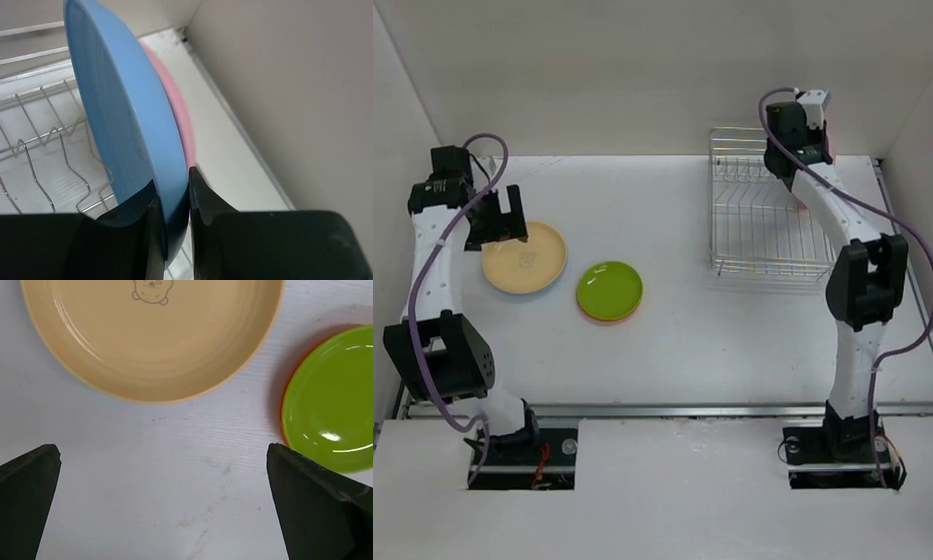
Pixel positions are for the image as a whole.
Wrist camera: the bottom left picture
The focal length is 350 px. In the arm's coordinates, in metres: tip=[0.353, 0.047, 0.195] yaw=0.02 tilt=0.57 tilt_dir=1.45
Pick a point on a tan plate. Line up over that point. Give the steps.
Tan plate: at (155, 292)
Where the gripper would land: (151, 372)
Error right in the picture ≈ 0.005 m
Error up in the picture ≈ 0.066 m
Picture right, in the arm's axes = (cos(yaw), sin(yaw)) = (cos(0.02), sin(0.02)) = (1.000, 0.020)
Picture up, in the arm's axes = (-sin(yaw), cos(yaw)) = (-0.020, 1.000)
Move = error right × picture right + error up × picture up = 0.005 × (1.000, 0.020) + 0.066 × (-0.020, 1.000) = (0.004, 0.066) m
Goal = tip + move = (0.353, 0.047) + (0.004, 0.066) = (0.357, 0.113) m
Length of the move = √(0.004² + 0.066²) = 0.066 m
Already lined up (within 0.02 m)? 0.066 ≥ 0.02, so no
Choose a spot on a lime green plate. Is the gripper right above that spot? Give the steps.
Lime green plate: at (360, 394)
Where the gripper would land: (151, 372)
Error right in the picture ≈ 0.201 m
Error up in the picture ≈ -0.029 m
Picture right, in the arm's axes = (cos(yaw), sin(yaw)) = (cos(0.02), sin(0.02)) = (1.000, 0.020)
Picture up, in the arm's axes = (-sin(yaw), cos(yaw)) = (-0.020, 1.000)
Move = error right × picture right + error up × picture up = 0.201 × (1.000, 0.020) + (-0.029) × (-0.020, 1.000) = (0.202, -0.025) m
Goal = tip + move = (0.353, 0.047) + (0.202, -0.025) = (0.555, 0.022) m
Length of the move = √(0.202² + (-0.025)²) = 0.204 m
Lined up (within 0.02 m)? 0.204 ≥ 0.02, so no
